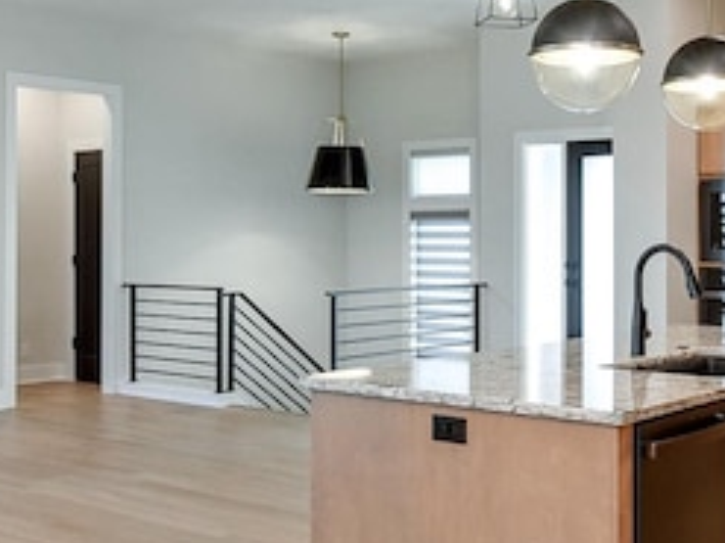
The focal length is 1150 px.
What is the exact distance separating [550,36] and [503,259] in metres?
6.05

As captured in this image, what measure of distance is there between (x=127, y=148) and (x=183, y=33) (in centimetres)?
111

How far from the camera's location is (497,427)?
2.88 metres

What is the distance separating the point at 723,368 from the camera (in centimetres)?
372

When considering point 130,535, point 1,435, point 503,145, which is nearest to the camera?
point 130,535

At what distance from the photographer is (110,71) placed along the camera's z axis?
9.23 metres

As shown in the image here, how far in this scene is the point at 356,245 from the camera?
11416 millimetres

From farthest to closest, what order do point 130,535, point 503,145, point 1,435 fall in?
point 503,145 → point 1,435 → point 130,535

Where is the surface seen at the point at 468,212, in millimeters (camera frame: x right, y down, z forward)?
(968, -537, 10518)

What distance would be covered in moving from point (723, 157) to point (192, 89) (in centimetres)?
501

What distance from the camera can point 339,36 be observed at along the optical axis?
990cm

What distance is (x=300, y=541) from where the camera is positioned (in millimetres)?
4899

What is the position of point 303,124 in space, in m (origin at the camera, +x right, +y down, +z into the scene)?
(-0.56, -1.40, 10.99)

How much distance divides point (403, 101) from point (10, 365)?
14.7ft

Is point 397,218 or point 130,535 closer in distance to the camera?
point 130,535

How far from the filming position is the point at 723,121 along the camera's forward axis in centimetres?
439

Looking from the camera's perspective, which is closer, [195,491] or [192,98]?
[195,491]

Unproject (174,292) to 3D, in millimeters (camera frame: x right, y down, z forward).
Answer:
(-1606, 175, 9907)

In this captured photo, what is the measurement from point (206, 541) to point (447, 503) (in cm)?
217

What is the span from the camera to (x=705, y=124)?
4.40 metres

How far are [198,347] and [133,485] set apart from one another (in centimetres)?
343

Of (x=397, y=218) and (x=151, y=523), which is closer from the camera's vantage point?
(x=151, y=523)

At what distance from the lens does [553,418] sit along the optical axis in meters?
2.77
